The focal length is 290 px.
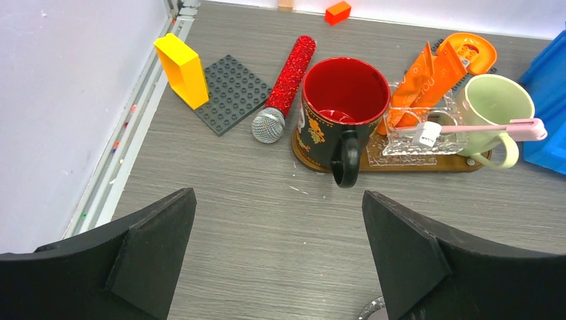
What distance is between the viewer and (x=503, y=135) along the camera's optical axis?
358mm

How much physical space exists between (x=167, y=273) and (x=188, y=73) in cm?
35.4

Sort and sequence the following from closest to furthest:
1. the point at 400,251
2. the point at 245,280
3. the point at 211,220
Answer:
1. the point at 400,251
2. the point at 245,280
3. the point at 211,220

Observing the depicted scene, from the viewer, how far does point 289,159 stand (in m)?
0.447

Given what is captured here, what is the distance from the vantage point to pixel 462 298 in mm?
68

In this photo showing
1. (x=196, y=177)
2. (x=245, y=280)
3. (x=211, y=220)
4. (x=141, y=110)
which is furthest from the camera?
(x=141, y=110)

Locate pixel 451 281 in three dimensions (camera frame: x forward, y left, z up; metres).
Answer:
(0.072, -0.043, -0.031)

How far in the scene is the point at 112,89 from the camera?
0.501m

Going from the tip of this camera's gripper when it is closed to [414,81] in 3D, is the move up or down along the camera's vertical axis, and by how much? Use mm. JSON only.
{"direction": "up", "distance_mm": 111}

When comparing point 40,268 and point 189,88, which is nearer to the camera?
point 40,268

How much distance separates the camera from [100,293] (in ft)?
0.238

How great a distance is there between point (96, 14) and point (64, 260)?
0.512 m

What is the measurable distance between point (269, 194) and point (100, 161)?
0.980 ft

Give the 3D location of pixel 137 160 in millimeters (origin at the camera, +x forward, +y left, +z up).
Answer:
(439, 222, 0)

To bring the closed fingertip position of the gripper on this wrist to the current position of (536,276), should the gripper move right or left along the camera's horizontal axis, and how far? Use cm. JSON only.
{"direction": "right", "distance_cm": 4.7}

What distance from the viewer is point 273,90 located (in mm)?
468

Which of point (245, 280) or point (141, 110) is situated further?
point (141, 110)

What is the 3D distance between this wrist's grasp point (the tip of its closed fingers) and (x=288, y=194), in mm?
273

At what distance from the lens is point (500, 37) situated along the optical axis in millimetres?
601

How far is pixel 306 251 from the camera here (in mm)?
383

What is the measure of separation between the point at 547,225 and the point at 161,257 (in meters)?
0.524

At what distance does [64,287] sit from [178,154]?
404 millimetres

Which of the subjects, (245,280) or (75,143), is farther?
(75,143)

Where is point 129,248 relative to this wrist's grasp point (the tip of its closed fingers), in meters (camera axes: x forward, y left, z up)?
(-0.063, 0.043, -0.008)

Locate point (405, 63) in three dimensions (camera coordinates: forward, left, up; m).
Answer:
(0.555, -0.237, 0.189)

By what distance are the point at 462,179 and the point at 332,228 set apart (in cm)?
22.2

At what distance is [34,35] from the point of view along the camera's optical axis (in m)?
0.344
